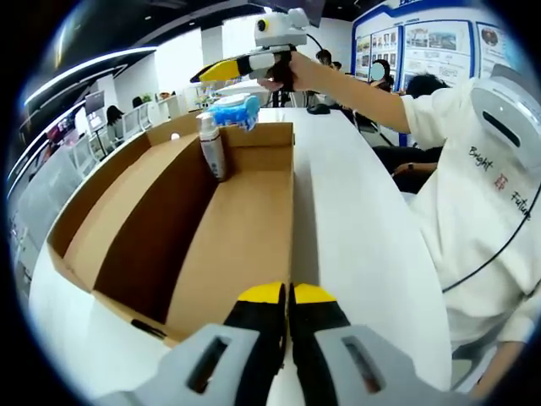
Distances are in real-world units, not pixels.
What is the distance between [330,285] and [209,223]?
0.569 ft

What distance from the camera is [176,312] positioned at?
0.14 metres

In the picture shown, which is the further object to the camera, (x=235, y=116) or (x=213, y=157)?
(x=235, y=116)

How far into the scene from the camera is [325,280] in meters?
0.18

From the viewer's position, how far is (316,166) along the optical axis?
0.34 m

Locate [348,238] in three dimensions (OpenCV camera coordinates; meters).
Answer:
(0.084, 0.042, 0.215)

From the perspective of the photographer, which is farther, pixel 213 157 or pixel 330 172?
pixel 330 172

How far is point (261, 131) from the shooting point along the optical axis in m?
0.27

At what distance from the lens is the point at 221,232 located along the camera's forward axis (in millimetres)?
219

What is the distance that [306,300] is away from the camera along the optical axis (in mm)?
86

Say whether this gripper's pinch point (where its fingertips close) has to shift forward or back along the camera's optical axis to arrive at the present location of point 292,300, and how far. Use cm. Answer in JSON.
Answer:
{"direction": "back", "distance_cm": 3.5}

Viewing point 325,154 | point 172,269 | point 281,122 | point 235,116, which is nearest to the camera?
point 172,269

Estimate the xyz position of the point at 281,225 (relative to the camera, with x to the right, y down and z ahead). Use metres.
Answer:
(-0.001, 0.024, 0.227)

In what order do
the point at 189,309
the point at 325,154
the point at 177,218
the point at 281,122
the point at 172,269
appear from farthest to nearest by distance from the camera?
the point at 325,154 → the point at 281,122 → the point at 177,218 → the point at 172,269 → the point at 189,309

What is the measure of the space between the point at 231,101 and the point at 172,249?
0.30m

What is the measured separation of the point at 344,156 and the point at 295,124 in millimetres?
231

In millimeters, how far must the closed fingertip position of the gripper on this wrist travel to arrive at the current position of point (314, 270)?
75

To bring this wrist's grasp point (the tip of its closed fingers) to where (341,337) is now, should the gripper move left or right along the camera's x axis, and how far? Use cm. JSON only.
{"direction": "right", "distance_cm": 2.5}

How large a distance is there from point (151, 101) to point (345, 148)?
15.337 ft

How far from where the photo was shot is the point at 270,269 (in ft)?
0.59

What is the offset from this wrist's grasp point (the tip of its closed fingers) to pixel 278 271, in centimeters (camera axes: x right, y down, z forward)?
(-0.2, 1.9, 5.6)

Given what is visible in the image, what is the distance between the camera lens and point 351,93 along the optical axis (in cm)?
25.8

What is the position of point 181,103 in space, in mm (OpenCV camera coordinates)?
(-2599, -2621, 3450)

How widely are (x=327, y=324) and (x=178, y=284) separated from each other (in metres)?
0.17

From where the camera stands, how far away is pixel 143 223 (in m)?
0.14

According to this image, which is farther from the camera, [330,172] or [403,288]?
[330,172]

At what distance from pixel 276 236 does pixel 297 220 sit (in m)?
0.04
